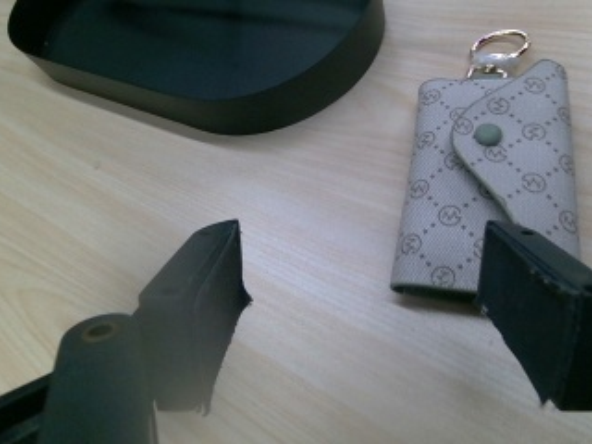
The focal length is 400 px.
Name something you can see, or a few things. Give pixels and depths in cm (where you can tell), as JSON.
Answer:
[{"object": "small metal ring", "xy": [496, 39]}, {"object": "grey key pouch", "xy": [487, 182], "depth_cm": 14.3}, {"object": "round snap", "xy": [489, 134], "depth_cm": 15.2}]

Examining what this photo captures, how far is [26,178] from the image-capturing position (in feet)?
0.89

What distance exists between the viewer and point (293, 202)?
200mm

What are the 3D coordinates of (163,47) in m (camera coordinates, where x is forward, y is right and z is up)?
(0.290, -0.093, 0.123)

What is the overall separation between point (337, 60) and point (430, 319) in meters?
0.13

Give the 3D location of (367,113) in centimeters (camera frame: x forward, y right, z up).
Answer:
(21.1, 3.8, 5.8)

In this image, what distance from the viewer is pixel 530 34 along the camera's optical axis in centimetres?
20.3

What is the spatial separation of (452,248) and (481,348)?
39mm

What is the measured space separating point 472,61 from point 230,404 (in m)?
0.19

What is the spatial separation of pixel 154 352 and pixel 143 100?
0.21 m

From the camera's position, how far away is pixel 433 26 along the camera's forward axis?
225mm

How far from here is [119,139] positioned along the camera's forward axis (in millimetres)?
261

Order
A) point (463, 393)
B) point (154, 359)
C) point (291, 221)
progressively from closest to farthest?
point (154, 359) < point (463, 393) < point (291, 221)

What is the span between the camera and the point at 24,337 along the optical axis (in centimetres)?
21.3

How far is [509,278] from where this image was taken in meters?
0.08

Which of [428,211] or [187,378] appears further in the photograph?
[428,211]

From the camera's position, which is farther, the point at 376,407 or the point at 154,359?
the point at 376,407

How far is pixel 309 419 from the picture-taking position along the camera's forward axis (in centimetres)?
15.4
